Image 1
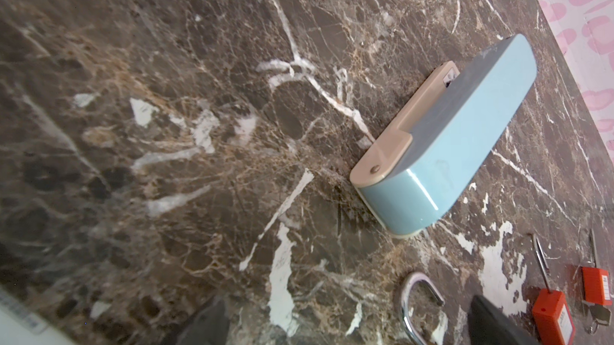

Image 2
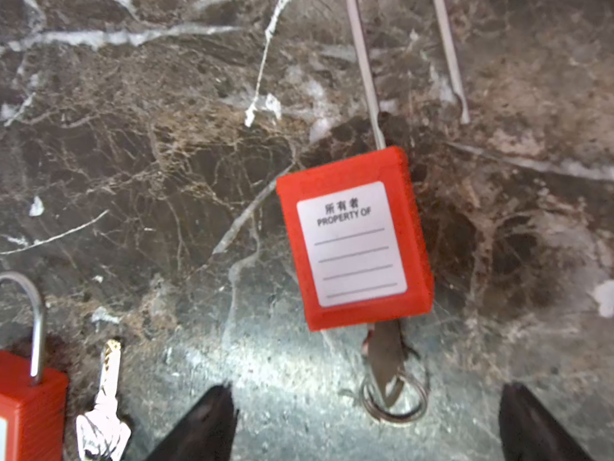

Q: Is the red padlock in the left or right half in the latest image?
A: Left.
